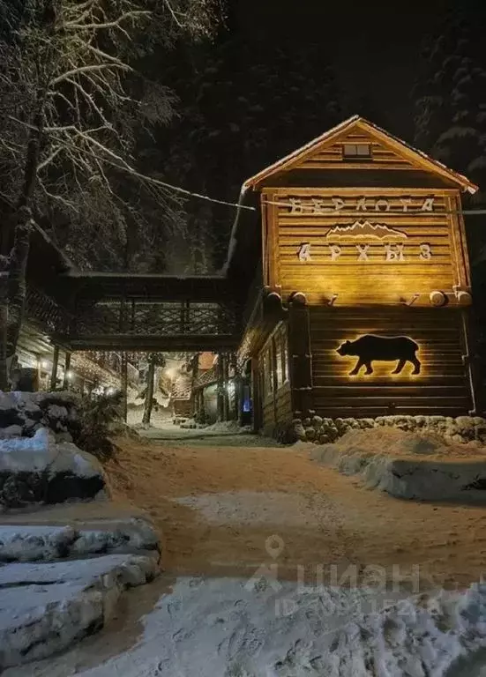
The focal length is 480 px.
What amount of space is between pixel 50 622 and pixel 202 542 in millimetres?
2492

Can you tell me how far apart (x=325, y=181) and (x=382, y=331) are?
17.2ft

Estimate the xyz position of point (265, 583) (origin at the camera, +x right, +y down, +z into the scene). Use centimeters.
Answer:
(19, 207, 404)

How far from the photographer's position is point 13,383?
10.2 metres

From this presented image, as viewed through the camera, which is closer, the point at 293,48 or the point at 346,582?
the point at 346,582

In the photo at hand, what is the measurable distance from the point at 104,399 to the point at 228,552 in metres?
4.74

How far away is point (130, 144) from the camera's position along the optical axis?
43.1 ft

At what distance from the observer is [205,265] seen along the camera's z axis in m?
39.9

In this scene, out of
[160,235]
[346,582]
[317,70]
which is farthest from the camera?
[317,70]

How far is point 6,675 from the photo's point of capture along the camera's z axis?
270cm

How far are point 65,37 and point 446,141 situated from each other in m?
21.7

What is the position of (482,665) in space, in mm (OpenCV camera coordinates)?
(1406, 1921, 2797)

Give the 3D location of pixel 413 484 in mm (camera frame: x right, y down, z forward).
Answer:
(2645, 2268, 7414)

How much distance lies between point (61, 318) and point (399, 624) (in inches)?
871

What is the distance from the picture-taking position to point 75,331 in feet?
78.2

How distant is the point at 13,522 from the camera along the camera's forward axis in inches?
188

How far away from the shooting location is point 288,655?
2945mm

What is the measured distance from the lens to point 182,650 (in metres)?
3.03

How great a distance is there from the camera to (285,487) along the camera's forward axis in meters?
8.16

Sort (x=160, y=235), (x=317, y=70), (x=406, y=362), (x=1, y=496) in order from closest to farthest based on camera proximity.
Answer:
(x=1, y=496)
(x=406, y=362)
(x=160, y=235)
(x=317, y=70)

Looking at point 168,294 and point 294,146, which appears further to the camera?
point 294,146

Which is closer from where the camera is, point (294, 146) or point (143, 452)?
point (143, 452)

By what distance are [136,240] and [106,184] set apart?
82.7ft
